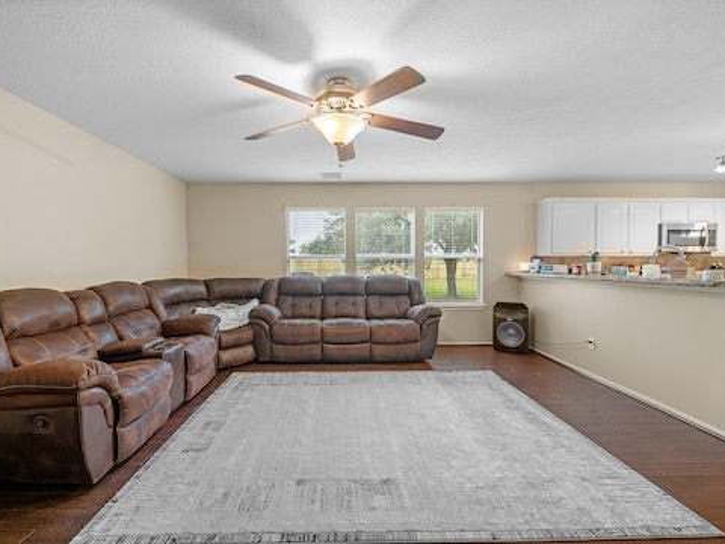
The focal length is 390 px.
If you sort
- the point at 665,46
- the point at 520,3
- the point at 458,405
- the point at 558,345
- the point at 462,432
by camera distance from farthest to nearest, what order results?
the point at 558,345 > the point at 458,405 > the point at 462,432 > the point at 665,46 > the point at 520,3

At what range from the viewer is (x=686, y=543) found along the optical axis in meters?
1.81

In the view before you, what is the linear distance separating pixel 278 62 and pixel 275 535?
8.25 feet

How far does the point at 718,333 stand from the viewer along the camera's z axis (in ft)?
9.65

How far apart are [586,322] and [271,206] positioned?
4423 millimetres

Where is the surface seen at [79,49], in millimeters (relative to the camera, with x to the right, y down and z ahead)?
(-1595, -1250, 2155)

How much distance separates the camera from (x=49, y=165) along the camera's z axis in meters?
3.11

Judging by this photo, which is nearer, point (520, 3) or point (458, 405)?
point (520, 3)

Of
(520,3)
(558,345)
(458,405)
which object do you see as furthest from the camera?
(558,345)

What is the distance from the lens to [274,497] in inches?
80.2

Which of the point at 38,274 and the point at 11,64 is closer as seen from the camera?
the point at 11,64

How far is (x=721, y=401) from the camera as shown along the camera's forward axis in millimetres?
2905

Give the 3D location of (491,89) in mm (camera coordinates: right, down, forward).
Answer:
(893, -1267, 2789)

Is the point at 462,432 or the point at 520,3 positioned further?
the point at 462,432

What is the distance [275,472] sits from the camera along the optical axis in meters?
2.28

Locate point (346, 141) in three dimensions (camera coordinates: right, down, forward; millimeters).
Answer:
(-116, -900, 2721)

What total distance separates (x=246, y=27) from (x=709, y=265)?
23.6ft

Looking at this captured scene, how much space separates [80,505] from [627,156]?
5761 mm

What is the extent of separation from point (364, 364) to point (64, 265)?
126 inches

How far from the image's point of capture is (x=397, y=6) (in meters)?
1.86

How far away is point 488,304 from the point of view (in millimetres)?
6102

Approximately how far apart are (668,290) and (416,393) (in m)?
2.28

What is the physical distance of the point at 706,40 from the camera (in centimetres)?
221
